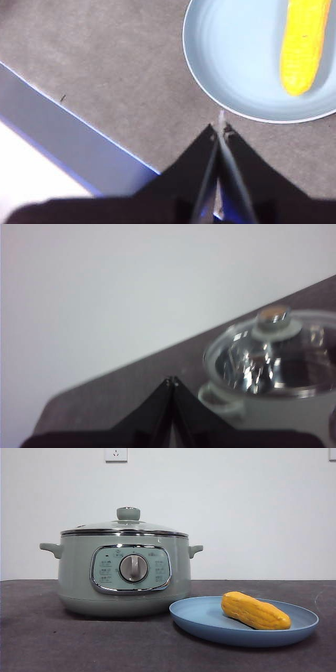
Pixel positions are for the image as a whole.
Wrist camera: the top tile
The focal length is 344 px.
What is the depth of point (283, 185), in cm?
8.5
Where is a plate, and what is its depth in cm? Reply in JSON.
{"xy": [221, 28], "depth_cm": 36.3}
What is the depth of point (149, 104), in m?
0.36
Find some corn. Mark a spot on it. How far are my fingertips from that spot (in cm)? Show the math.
Where the fingertips would meet: at (219, 131), depth: about 13.4 cm
Corn: at (305, 26), depth: about 30.1 cm
Ahead = object depth - fingertip depth = 30.1 - 13.4 = 16.7 cm
Right of the fingertips: about 7.5 cm
Down from the fingertips: about -5.9 cm
Distance = sqrt(ahead^2 + right^2 + down^2) = sqrt(16.7^2 + 7.5^2 + (-5.9)^2) = 19.2 cm
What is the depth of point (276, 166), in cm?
29.8
